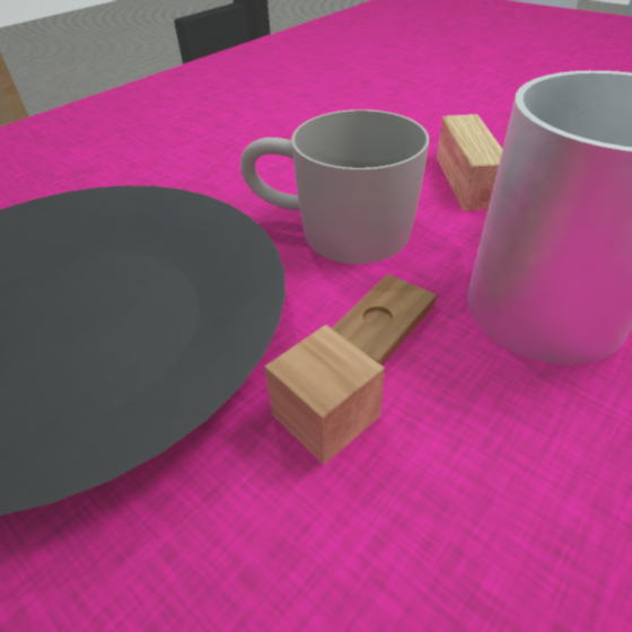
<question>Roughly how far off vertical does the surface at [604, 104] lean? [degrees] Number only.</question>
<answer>0</answer>
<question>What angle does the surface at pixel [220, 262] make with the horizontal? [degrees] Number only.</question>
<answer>25</answer>
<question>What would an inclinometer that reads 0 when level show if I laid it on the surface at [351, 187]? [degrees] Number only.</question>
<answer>89</answer>
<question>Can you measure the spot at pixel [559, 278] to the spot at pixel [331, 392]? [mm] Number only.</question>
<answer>111</answer>
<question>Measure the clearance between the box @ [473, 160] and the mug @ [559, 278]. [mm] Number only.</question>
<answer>27</answer>
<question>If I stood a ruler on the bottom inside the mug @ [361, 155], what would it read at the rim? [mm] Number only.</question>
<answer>63</answer>
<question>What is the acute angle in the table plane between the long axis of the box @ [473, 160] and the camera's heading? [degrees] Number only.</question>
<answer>1</answer>
